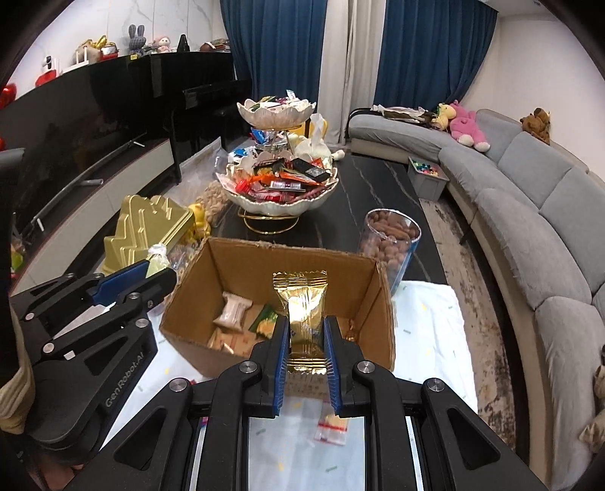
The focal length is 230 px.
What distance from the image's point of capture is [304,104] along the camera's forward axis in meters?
0.455

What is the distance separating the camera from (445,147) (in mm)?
1413

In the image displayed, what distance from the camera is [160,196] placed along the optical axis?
372 millimetres

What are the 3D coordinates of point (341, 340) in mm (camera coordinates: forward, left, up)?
(97, -16, -35)

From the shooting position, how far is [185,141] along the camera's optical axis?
1539 millimetres

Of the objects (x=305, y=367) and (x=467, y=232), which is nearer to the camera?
(x=305, y=367)

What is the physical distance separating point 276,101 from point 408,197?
516 millimetres

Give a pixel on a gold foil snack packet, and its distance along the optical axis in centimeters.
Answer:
(304,302), 11.8 centimeters

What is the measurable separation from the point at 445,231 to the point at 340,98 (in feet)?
5.614

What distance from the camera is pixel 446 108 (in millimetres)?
1662

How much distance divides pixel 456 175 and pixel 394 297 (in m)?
1.269

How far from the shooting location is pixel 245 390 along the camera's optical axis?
7.0 cm

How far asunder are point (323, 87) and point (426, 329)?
2.434 m

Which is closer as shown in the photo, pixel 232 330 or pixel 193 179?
pixel 232 330

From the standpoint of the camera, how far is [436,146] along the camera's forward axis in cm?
144.5

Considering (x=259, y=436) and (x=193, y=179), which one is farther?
(x=193, y=179)

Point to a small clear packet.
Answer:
(333, 426)

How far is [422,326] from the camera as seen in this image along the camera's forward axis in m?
0.374

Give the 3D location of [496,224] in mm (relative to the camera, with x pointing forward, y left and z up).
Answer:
(775, -851, 157)
